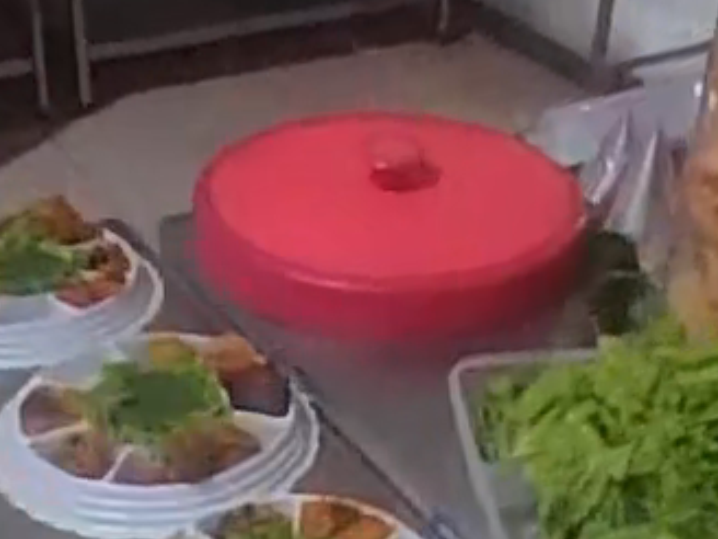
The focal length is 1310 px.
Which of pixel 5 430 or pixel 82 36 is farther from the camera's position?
pixel 82 36

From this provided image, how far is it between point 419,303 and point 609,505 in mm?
286

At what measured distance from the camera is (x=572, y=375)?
0.865m

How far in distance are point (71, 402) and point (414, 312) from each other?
0.275 meters

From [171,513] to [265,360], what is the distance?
182 mm

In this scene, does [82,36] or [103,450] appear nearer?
[103,450]

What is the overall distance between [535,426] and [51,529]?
33.1cm

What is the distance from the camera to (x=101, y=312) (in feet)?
3.617

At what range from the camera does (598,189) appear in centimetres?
125.4

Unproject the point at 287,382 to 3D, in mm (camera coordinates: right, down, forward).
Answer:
(-55, 87, 1011)

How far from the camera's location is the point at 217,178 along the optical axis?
1.294m

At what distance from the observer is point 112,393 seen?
39.24 inches

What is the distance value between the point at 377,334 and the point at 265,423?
0.115 m

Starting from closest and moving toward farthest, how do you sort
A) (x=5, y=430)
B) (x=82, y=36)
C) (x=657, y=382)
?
(x=657, y=382)
(x=5, y=430)
(x=82, y=36)

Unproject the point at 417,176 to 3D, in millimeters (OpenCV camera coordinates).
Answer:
(53, -84, 1191)

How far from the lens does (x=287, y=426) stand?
0.974 m

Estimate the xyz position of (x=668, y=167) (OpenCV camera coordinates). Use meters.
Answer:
(0.294, -0.096, 1.236)

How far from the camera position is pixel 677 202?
1237 millimetres

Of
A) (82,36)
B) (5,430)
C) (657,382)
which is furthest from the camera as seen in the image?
(82,36)

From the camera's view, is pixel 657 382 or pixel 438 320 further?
pixel 438 320

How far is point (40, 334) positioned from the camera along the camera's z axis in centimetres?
109.1

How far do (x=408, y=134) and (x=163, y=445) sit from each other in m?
0.540

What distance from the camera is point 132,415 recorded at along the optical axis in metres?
0.995
